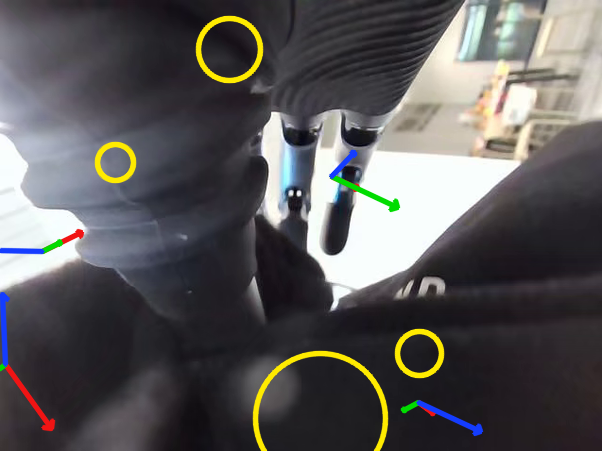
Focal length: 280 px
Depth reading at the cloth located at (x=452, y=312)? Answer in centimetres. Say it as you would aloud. seven centimetres
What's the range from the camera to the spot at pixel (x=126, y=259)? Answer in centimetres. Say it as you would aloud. five centimetres
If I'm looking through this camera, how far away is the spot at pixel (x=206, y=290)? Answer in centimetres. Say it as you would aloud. six centimetres
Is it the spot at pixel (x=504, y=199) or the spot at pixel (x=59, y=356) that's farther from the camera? the spot at pixel (x=504, y=199)
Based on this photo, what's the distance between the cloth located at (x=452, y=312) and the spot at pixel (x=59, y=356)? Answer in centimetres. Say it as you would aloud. nine centimetres
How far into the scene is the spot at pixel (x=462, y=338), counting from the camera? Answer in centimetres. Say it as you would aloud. six centimetres
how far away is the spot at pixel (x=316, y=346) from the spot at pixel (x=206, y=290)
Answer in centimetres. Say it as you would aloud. three centimetres
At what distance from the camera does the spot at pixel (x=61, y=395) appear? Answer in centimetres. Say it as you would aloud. six centimetres
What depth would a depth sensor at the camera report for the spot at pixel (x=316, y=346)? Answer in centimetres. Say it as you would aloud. six centimetres
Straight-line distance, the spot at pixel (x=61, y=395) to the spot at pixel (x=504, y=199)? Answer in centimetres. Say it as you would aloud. fourteen centimetres
